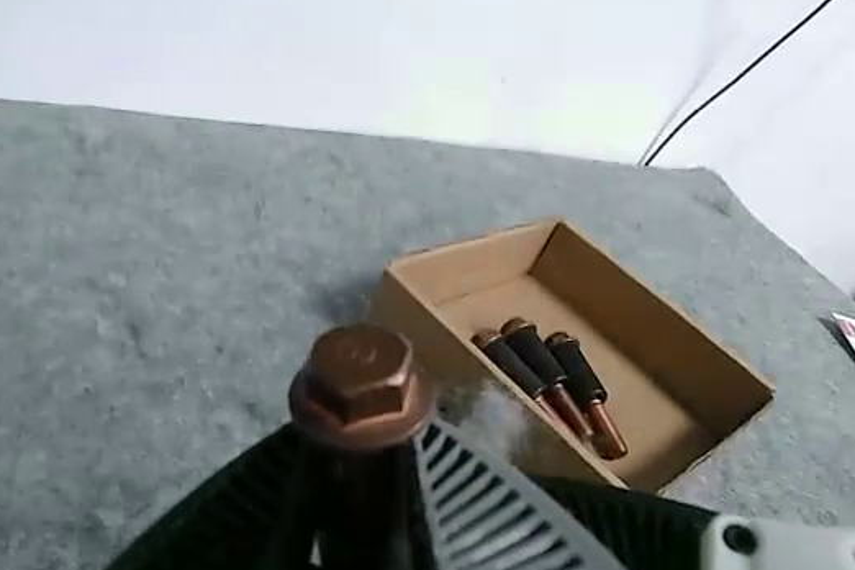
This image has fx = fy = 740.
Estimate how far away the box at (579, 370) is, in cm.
39.5
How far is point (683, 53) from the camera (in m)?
0.65
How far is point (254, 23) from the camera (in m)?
0.45
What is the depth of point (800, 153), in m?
0.91
